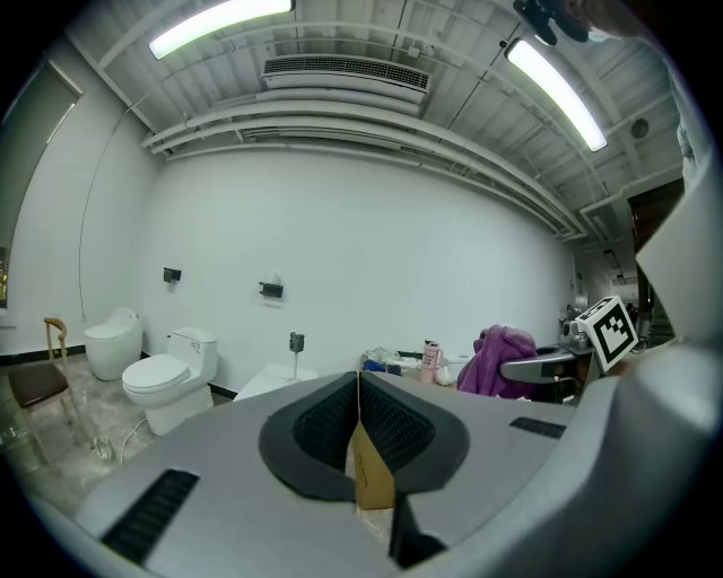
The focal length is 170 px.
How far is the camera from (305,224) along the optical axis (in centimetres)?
126.4

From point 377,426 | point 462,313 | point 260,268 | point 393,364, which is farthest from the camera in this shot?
point 462,313

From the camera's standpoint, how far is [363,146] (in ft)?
4.283

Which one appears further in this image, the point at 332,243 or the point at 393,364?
the point at 332,243

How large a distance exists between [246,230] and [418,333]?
5.370 ft

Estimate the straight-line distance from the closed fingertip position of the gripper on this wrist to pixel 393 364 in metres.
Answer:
1.089

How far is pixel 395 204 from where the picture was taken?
1.348m

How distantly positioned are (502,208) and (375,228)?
60.89 inches

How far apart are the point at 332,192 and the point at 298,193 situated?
0.285 meters

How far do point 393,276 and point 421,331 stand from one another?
0.506 m

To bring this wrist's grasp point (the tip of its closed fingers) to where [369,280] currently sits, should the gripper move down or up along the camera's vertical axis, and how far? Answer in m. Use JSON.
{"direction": "up", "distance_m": 0.123}

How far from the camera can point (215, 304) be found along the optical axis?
3.788ft

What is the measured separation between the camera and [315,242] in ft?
4.152

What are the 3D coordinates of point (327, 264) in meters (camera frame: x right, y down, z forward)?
(-0.251, -0.189, 1.267)

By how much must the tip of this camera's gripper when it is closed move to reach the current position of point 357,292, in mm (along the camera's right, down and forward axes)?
(-28, -28, 1170)

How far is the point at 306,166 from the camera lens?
128.8 centimetres

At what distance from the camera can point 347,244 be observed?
1289 mm

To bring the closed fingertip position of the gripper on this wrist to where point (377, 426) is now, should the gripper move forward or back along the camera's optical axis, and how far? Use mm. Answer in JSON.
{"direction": "back", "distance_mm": 36}

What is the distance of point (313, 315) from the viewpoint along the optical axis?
123.8 cm

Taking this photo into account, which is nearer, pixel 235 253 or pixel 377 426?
pixel 377 426

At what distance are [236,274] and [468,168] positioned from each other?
2.375 m

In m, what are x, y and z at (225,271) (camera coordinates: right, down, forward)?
(-1.099, -0.149, 1.178)

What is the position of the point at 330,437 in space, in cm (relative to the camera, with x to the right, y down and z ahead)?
(-1.4, 7.0, 6.5)

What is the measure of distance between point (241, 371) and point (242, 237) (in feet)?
3.629

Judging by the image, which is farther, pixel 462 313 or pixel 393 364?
pixel 462 313

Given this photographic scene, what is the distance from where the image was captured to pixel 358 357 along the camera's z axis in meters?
1.256

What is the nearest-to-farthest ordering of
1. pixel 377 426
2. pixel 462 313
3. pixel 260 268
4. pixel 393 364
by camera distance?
pixel 377 426 → pixel 393 364 → pixel 260 268 → pixel 462 313
